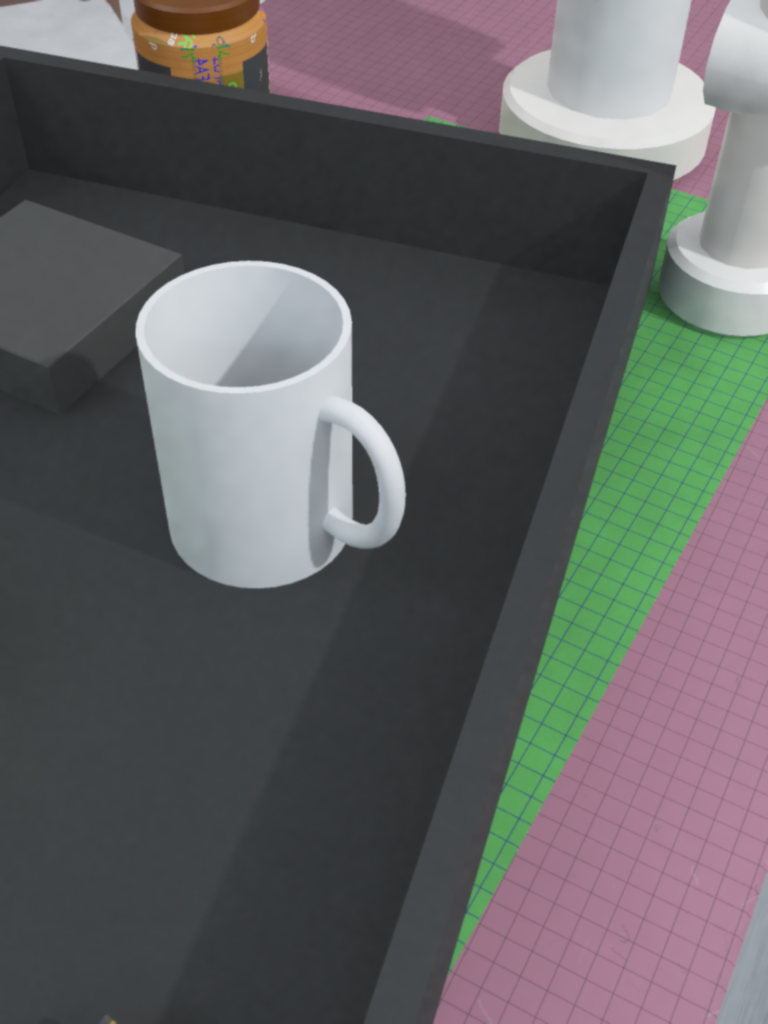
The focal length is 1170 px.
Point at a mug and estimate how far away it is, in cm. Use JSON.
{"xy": [264, 442], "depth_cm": 43.8}
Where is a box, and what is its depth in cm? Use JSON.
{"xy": [70, 301], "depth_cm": 58.5}
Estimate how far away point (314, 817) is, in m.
0.425
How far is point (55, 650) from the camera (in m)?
0.474
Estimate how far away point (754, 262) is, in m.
0.609
